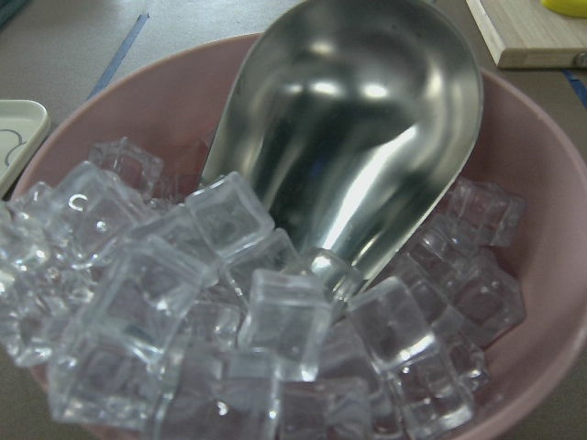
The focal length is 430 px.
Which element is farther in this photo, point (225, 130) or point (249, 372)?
point (225, 130)

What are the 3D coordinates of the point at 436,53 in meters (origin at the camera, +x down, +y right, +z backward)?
(-0.066, 0.055, -0.165)

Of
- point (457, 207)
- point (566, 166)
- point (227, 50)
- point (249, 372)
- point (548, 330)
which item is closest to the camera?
point (249, 372)

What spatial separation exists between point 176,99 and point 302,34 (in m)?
0.080

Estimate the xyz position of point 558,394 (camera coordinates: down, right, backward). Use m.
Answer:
(0.079, 0.121, -0.194)

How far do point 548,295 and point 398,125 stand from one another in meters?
0.083

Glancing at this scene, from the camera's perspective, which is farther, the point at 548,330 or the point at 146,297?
the point at 548,330

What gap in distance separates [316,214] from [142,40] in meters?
0.361

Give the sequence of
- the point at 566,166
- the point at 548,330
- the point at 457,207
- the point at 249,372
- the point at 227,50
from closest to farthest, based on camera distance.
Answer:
the point at 249,372 < the point at 548,330 < the point at 566,166 < the point at 457,207 < the point at 227,50

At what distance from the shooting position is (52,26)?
45.3 centimetres

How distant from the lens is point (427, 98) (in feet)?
0.554

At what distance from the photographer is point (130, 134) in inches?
8.02

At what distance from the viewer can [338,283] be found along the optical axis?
13.7cm

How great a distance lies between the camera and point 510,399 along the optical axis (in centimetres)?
10.8

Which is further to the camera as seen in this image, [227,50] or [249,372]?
[227,50]

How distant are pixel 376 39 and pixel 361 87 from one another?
0.019 m

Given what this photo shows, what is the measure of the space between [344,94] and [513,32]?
11.57 inches

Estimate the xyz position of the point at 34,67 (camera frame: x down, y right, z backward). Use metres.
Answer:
(-0.147, -0.245, -0.401)

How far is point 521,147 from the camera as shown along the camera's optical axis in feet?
0.591

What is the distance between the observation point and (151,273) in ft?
0.325

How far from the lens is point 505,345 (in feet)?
0.490

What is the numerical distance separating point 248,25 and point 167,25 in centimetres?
8.5

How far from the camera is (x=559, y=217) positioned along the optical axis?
0.160 m
